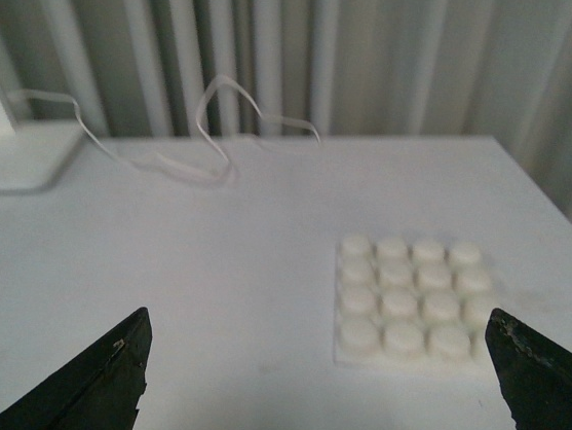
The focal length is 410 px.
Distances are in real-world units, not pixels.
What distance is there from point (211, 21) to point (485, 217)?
1.315ft

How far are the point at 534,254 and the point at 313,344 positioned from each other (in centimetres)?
23.8

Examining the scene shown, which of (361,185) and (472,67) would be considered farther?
(472,67)

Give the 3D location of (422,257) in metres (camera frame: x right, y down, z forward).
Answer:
(0.120, 0.038, 0.361)

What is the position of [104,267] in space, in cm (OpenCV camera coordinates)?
(-16.5, 4.8, 36.5)

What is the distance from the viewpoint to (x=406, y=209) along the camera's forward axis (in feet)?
1.468

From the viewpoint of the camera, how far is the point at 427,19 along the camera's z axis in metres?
0.527

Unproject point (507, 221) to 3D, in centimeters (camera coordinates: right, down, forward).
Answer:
(23.2, 0.7, 43.0)

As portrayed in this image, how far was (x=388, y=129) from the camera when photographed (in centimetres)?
63.1

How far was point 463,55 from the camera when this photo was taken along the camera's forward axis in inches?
22.35

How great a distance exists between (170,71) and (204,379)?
0.439 meters

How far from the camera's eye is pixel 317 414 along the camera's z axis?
0.862 feet

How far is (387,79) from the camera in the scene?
59.1 cm

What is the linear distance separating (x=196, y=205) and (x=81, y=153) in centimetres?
20.9

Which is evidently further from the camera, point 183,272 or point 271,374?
point 183,272

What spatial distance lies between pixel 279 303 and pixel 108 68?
0.439 meters

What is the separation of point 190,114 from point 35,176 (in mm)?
213

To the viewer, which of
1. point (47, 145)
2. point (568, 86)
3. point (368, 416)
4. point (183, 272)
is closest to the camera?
point (368, 416)

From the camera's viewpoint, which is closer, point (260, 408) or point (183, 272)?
point (260, 408)

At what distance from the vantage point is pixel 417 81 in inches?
22.48

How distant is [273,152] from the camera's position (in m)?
0.544

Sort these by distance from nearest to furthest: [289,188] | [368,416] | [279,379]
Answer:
1. [368,416]
2. [279,379]
3. [289,188]

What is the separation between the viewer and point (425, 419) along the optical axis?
26.1 cm
